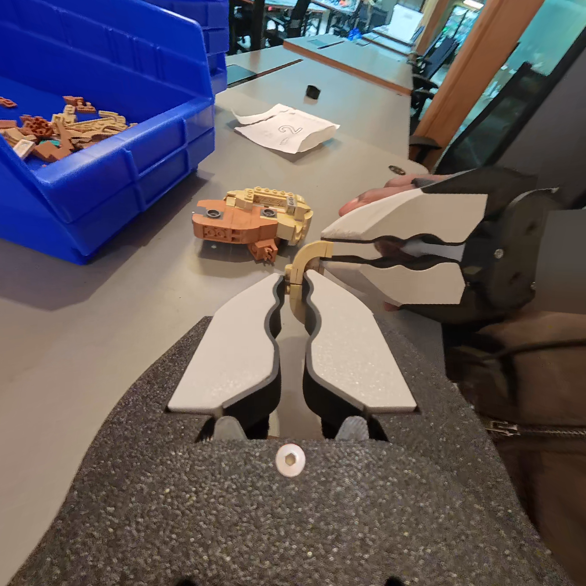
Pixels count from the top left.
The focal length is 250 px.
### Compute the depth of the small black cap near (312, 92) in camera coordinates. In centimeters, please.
87.5

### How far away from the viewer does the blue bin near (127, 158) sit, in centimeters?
17.2

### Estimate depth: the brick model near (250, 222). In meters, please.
0.215

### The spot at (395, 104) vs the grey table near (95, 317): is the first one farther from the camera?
yes

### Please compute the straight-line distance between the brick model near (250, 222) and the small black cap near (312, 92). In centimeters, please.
93.5

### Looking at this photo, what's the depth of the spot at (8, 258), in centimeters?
18.2

